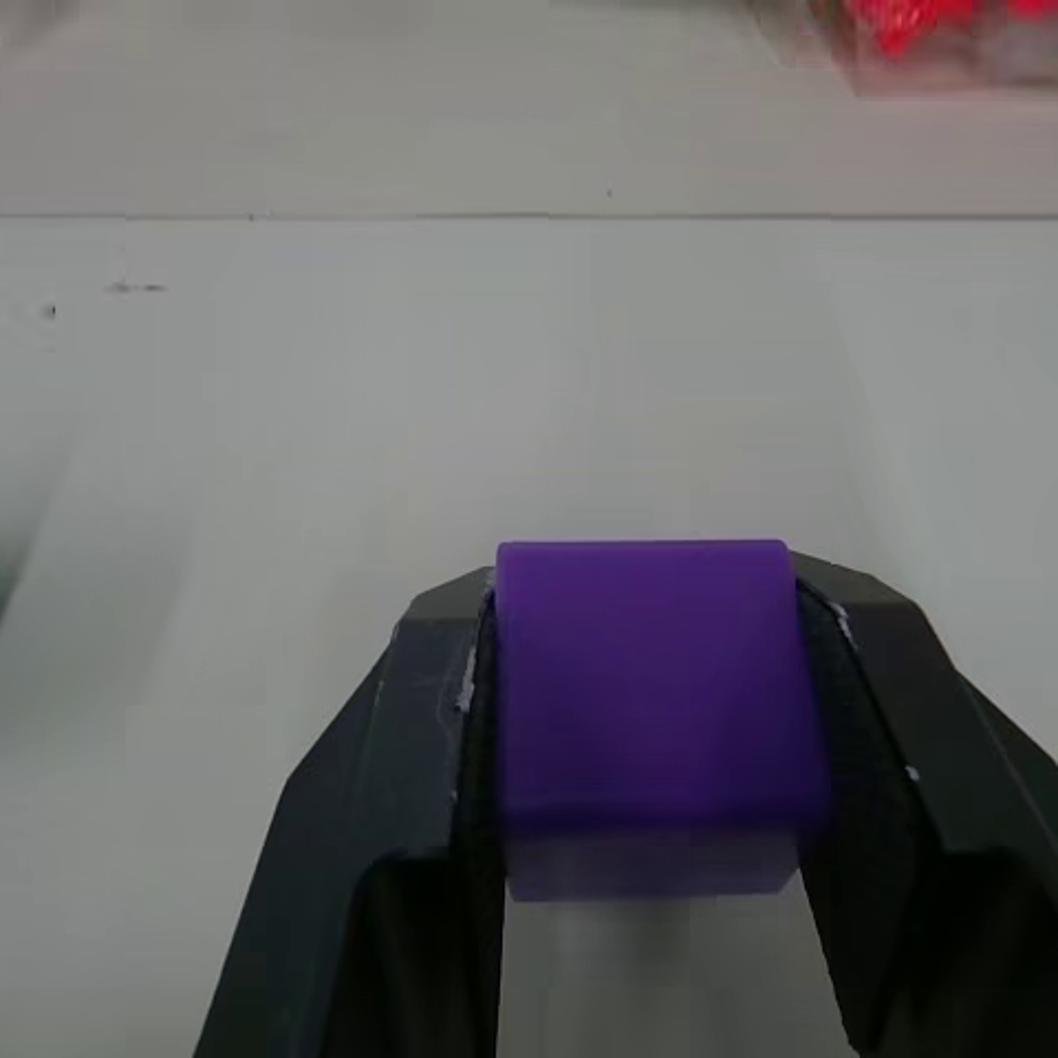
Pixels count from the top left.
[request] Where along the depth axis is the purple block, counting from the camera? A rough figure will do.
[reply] I'd estimate 0.07 m.
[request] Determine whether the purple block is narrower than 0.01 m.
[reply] No.
